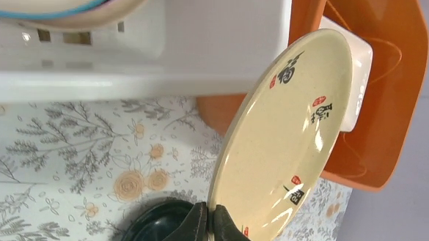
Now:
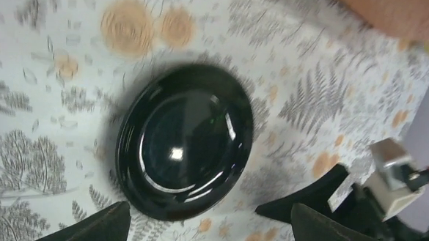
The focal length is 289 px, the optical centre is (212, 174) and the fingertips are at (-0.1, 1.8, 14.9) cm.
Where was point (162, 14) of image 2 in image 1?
[149, 174]
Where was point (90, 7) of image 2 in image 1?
[109, 178]
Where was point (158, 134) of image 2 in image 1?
out of view
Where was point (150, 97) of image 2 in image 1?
[141, 221]
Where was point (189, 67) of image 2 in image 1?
[164, 203]
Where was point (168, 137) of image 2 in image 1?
out of view
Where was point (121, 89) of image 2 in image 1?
[121, 218]
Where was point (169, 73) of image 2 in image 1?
[151, 209]
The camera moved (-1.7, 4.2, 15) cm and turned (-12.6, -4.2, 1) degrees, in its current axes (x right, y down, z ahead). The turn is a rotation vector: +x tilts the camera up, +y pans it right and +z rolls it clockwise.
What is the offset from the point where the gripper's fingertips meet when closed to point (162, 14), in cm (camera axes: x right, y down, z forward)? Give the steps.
In image 1: (149, 174)
Lens distortion: small
Without the rotation = (149, 174) rotated by (12.6, 4.2, -1) degrees = (169, 111)
Disparity in y = 111 − 14 = 97 px
Pixels from centre = 111 − 174 = -63 px
Depth = (focal length × move down − pixels from centre × move ahead) ÷ disparity = (289 × 4.2 − (-63) × 15) ÷ 97 = (1213.8 − (-945)) ÷ 97 = 2158.8 ÷ 97 = 22.3 cm
Right of the camera ≈ -3.9 cm
Down from the camera ≈ -12.6 cm
From the fingertips = (right, down, depth) − fingertips = (-3.9, -12.6, 22.3) − (-0.1, 1.8, 14.9) = (-3.8, -14.4, 7.4) cm
Between the fingers? no
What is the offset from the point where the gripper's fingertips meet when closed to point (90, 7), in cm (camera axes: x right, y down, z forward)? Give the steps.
In image 1: (109, 178)
Lens distortion: small
Without the rotation = (109, 178) rotated by (12.6, 4.2, -1) degrees = (130, 116)
Disparity in y = 116 − 7 = 109 px
Pixels from centre = 116 − 174 = -58 px
Depth = (focal length × move down − pixels from centre × move ahead) ÷ disparity = (289 × 4.2 − (-58) × 15) ÷ 109 = (1213.8 − (-870)) ÷ 109 = 2083.8 ÷ 109 = 19.1 cm
Right of the camera ≈ -8.2 cm
Down from the camera ≈ -11.2 cm
From the fingertips = (right, down, depth) − fingertips = (-8.2, -11.2, 19.1) − (-0.1, 1.8, 14.9) = (-8.1, -13.0, 4.2) cm
Between the fingers? no
